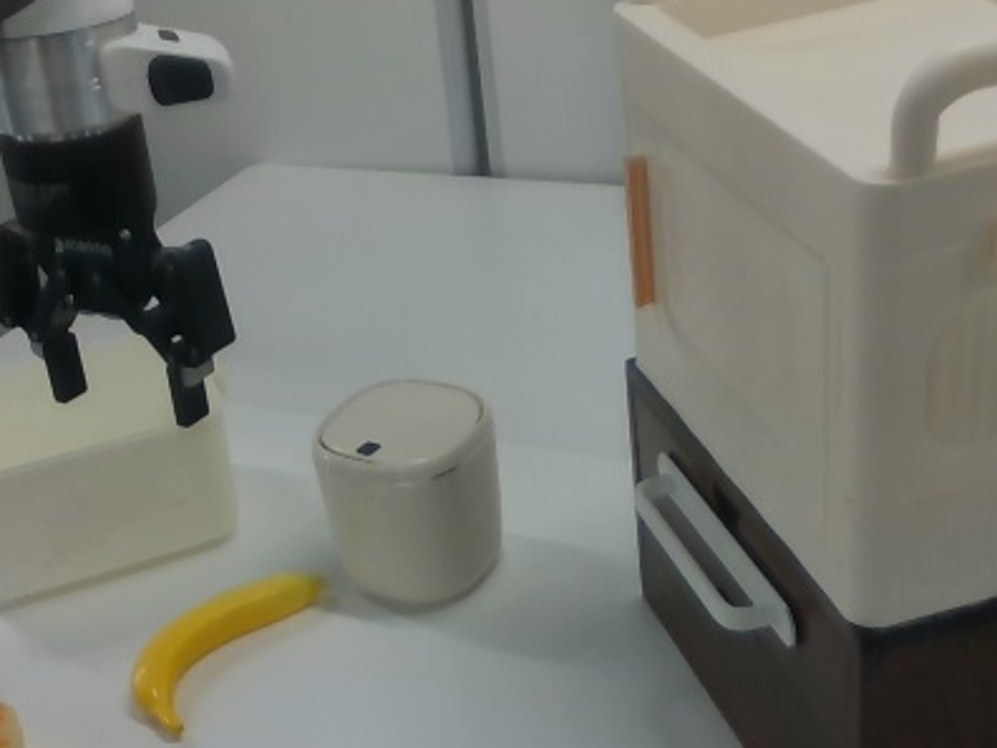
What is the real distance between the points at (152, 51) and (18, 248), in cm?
15.5
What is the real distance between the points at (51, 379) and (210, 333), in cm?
12.3
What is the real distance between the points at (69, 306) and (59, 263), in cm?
3.0
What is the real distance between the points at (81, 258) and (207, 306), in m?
0.077
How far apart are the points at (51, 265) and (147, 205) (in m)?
0.065
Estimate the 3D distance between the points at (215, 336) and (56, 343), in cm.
11.6
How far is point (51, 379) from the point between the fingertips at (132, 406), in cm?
5.1
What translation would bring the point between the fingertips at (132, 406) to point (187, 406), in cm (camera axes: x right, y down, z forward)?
3.7, 0.2, -3.5
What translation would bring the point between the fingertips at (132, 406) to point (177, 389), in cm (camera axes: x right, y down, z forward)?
3.3, -0.7, -4.4
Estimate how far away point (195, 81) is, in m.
0.768
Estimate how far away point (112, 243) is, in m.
0.803
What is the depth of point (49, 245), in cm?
82.8
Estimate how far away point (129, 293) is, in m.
0.814
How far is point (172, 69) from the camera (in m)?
0.762
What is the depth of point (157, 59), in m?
0.758
